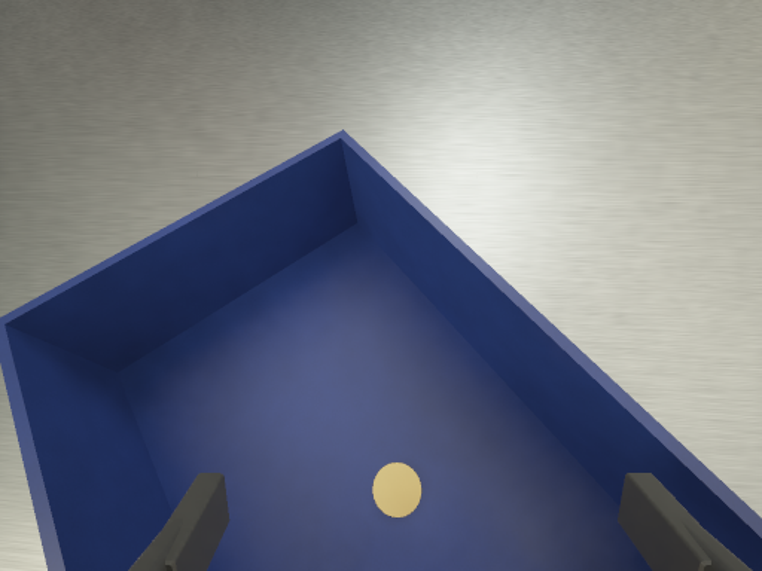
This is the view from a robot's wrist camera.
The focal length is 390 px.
Along the tool's pointing axis, how far past the tip is the bin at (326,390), in centimeters? A rough figure will do. Return JSON.

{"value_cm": 10}

Checking: how far is the surface at (67,461) from my camera right now, in centimeters? A rough figure will do. Return JSON.

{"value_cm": 14}

I need the distance from the fingertips to the surface at (435,265). In centimeters, please. A rough figure will do. Return JSON.

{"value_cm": 11}

How far should the hand move laterally to line up with the bin, in centimeters? A rough figure will do. Return JSON. Use signs: + is right.

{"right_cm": -4}

How far vertically does the surface at (8,281) sit from the gripper's forward line, in the gripper's own frame, in centimeters? A rough figure will do. Return JSON. Count down as positive.

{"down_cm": -2}

